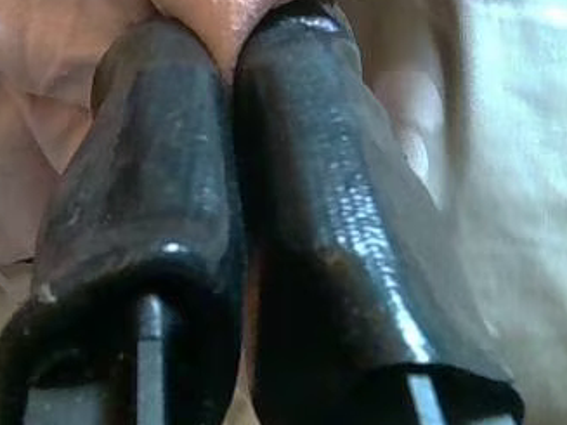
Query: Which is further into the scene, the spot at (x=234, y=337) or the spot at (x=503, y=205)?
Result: the spot at (x=503, y=205)
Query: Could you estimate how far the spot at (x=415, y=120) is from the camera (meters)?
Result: 0.181 m
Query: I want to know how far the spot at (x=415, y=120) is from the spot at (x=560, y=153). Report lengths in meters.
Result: 0.037 m
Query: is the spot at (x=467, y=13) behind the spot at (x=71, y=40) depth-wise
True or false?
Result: true
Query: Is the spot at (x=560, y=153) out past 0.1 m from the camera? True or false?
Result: true
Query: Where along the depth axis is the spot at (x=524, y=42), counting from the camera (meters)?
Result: 0.192 m
